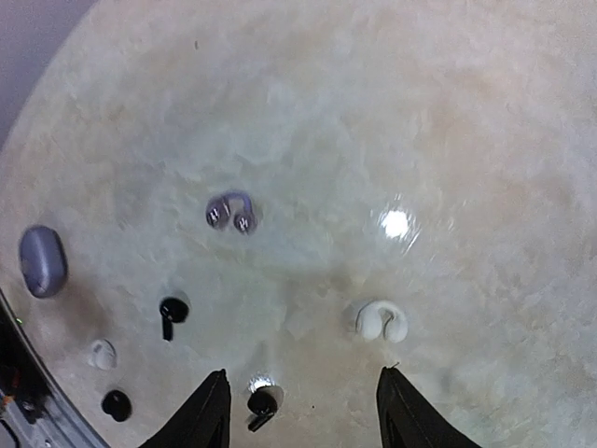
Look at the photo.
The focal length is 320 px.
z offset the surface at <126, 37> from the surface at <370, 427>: 7.6 cm
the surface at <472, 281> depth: 16.2 cm
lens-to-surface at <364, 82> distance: 18.8 cm
